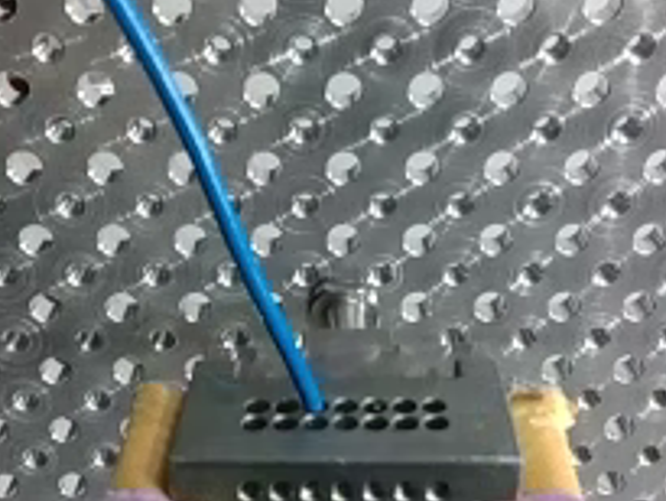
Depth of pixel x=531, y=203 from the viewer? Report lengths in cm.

About 26cm

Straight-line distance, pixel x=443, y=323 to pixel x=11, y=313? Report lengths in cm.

About 12cm

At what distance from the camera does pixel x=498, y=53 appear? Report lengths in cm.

About 24cm

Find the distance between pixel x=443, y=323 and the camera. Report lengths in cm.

About 27cm

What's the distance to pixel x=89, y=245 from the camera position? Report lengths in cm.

About 26cm

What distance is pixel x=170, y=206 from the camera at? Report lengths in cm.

About 25cm

